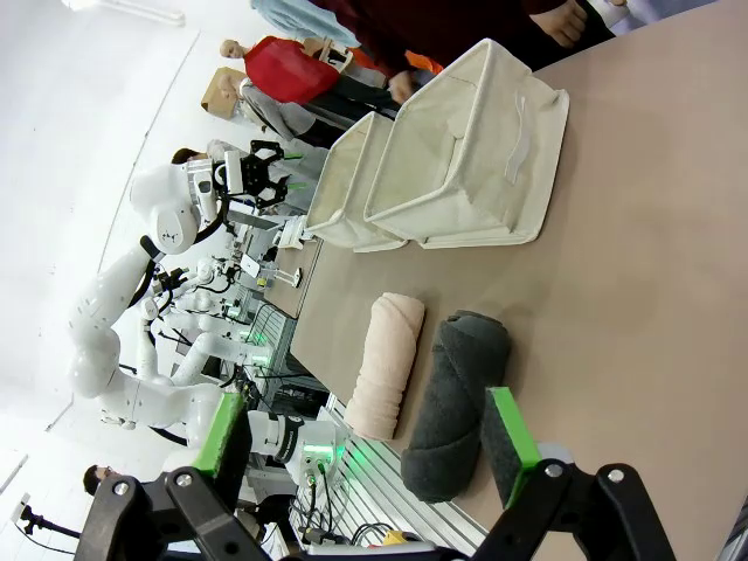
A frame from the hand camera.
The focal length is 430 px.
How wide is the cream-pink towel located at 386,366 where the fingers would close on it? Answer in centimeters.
7.3 centimeters
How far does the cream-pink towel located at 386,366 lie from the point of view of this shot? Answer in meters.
0.593 meters
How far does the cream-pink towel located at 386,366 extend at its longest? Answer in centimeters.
21.2 centimeters
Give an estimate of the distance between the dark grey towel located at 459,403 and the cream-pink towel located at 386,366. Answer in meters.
0.191 meters
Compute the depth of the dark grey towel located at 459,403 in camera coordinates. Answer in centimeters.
41.5 centimeters
